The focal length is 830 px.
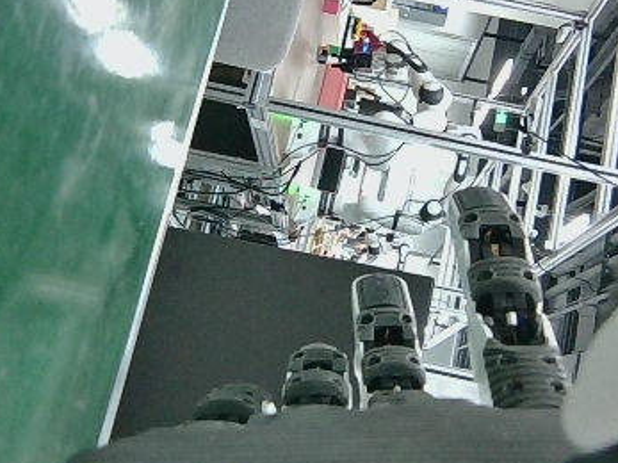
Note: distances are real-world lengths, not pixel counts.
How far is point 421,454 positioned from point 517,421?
15 mm

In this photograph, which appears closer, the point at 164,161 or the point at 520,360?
the point at 520,360

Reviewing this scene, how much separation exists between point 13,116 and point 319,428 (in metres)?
0.081

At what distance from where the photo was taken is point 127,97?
0.210 meters

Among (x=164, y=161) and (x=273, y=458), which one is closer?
(x=273, y=458)

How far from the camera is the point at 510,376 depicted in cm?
18.0

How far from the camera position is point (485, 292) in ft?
0.638

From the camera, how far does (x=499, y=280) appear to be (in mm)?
196

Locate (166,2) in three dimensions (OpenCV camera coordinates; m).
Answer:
(-0.039, -0.063, 0.226)

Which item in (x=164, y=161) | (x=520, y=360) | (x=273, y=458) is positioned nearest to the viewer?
(x=273, y=458)

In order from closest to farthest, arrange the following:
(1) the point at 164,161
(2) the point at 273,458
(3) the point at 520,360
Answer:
(2) the point at 273,458 < (3) the point at 520,360 < (1) the point at 164,161

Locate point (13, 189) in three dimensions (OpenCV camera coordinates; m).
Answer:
(-0.053, -0.008, 0.151)

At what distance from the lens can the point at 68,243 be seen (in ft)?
0.630

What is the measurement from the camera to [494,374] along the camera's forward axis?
7.26 inches

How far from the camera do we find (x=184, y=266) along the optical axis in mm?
685

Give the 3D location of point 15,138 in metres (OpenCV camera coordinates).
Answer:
(-0.051, -0.016, 0.145)

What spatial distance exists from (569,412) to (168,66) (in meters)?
0.189

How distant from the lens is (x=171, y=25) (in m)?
0.239

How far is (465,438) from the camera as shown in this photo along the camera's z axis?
9.4 cm

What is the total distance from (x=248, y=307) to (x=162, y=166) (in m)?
0.406

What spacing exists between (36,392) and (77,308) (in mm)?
25

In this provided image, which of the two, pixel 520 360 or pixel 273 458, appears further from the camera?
pixel 520 360
